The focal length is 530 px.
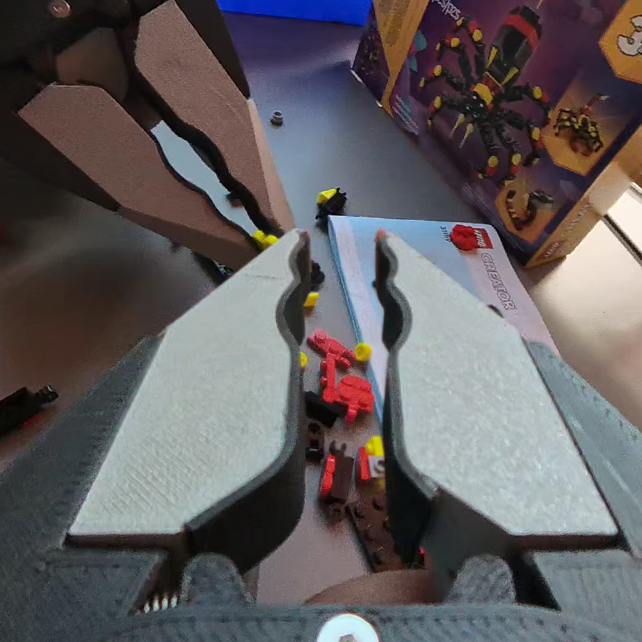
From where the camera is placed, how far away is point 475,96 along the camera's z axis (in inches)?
11.25

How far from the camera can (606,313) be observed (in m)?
0.29

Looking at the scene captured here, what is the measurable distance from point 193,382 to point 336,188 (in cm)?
22.8

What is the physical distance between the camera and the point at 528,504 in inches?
2.67

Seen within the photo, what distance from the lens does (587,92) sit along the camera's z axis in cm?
23.1

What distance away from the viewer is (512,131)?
272 millimetres

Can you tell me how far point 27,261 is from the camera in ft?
0.73

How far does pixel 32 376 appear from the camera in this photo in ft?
0.65

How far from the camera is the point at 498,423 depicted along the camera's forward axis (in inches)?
3.09

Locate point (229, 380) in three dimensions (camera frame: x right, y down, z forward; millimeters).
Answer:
(-15, 9, 88)

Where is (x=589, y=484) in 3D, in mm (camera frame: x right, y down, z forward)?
(36, 21, 70)

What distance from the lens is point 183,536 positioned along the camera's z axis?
0.217ft

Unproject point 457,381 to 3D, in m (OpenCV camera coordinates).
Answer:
(0.022, 0.010, 0.086)
